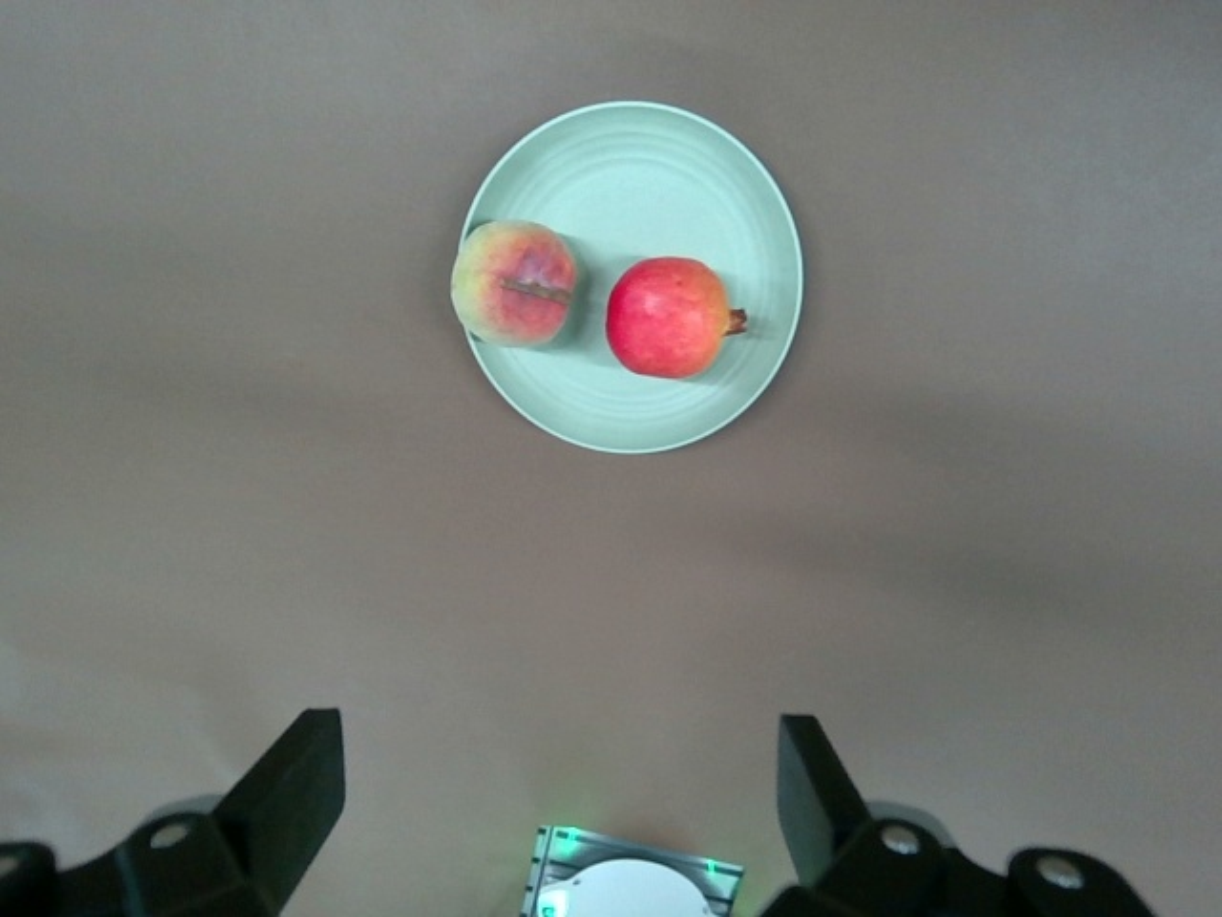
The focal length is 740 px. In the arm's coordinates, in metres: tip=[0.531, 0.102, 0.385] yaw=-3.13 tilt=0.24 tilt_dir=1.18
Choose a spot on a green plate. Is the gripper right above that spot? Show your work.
Green plate: pixel (634, 180)
Where the gripper would land: (645, 368)
Offset right in the image ≈ -0.008 m
Offset up in the image ≈ 0.127 m
Image right, in the arm's axes = (cos(yaw), sin(yaw)) = (cos(-3.13), sin(-3.13)) = (-1.000, -0.012)
Image up, in the arm's axes = (-sin(yaw), cos(yaw)) = (0.012, -1.000)
Move = offset right × image right + offset up × image up = -0.008 × (-1.000, -0.012) + 0.127 × (0.012, -1.000) = (0.010, -0.127) m
Goal = tip + move = (0.531, 0.102) + (0.010, -0.127) = (0.541, -0.025) m
Length of the move = √(0.010² + (-0.127)²) = 0.127 m
Lined up (within 0.02 m)? 0.127 ≥ 0.02, so no
